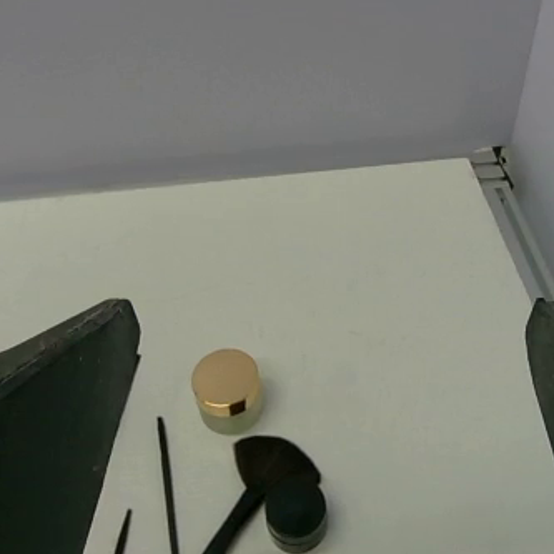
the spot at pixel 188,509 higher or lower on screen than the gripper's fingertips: lower
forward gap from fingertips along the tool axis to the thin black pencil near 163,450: 13 cm
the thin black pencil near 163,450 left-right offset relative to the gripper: 13 cm left
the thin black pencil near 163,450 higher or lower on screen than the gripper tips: lower
